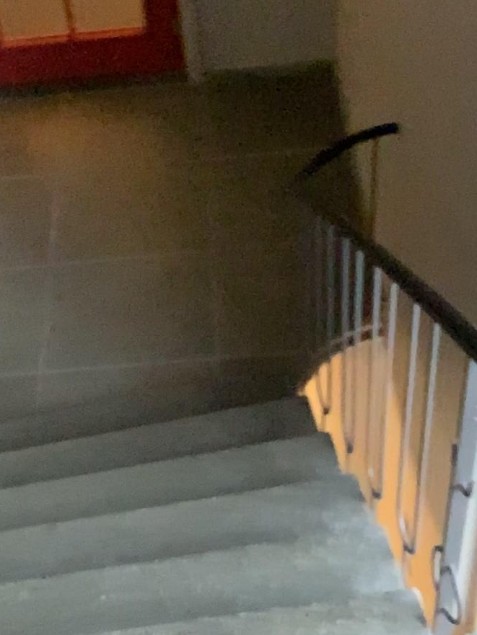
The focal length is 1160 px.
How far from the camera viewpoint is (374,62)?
439cm

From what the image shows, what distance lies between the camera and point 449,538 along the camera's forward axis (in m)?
2.98

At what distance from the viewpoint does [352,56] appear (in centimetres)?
470

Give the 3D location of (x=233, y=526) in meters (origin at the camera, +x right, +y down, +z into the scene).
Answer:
(-0.01, 0.60, 3.29)

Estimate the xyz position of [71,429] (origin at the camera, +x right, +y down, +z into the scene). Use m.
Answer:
(-0.61, 0.41, 4.19)

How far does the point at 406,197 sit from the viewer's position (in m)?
3.72

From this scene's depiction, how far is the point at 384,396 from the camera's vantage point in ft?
10.4

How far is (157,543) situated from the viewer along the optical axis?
325 centimetres

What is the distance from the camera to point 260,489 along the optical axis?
3.51 m

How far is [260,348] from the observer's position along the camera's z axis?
4.63 meters

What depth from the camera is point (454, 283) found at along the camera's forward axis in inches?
126

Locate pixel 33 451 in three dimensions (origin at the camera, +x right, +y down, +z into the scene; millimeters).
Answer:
(-722, 469, 4029)
